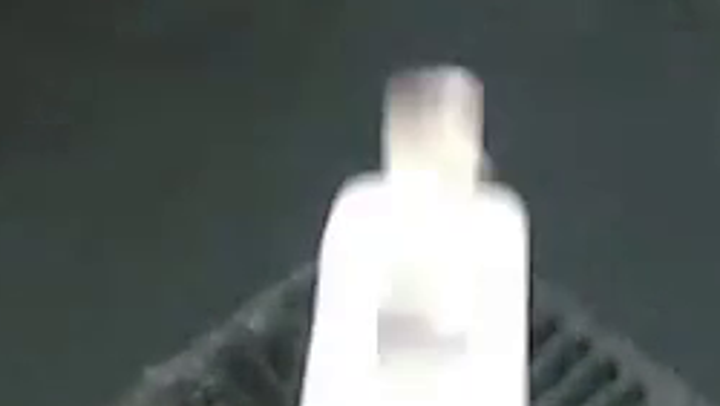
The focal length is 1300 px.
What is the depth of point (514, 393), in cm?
10.4
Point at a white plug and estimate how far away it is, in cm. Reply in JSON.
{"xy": [419, 398], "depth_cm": 10.2}
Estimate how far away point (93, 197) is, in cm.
24.6
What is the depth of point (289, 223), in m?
0.265
